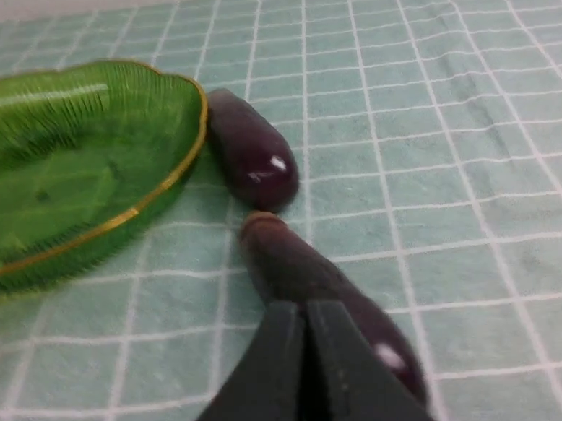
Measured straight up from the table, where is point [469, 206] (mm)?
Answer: 0
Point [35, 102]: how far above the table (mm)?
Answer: 28
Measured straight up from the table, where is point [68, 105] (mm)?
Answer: 21
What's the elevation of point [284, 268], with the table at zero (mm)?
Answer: 37
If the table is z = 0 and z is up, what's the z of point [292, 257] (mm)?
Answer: 37
